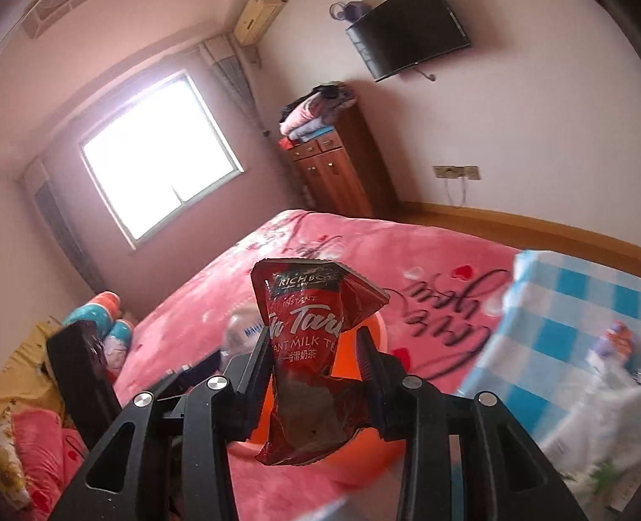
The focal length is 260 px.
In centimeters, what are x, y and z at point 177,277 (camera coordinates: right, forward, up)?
(-148.7, 239.5, -16.7)

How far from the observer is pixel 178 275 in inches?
94.16

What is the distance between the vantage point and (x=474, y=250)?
583 mm

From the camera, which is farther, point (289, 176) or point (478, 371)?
point (289, 176)

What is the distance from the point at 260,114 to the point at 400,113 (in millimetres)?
1541

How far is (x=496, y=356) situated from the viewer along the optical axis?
0.26 m

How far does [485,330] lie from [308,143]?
2.05 metres

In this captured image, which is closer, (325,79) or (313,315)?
(313,315)

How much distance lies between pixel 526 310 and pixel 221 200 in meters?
2.65

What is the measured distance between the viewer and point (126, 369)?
96.5 centimetres

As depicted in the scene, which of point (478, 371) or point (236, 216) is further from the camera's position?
point (236, 216)

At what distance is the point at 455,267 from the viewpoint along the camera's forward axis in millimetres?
574

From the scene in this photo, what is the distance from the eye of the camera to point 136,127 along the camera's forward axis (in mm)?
1892

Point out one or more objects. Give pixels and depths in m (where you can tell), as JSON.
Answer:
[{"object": "orange basin", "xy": [358, 448], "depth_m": 0.213}, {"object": "bottle", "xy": [241, 331]}]

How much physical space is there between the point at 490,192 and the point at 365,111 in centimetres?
108.7

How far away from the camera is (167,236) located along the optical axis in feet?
7.48

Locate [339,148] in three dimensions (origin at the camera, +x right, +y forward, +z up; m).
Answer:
(0.144, 1.801, 0.838)

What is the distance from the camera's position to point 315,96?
60.49 inches
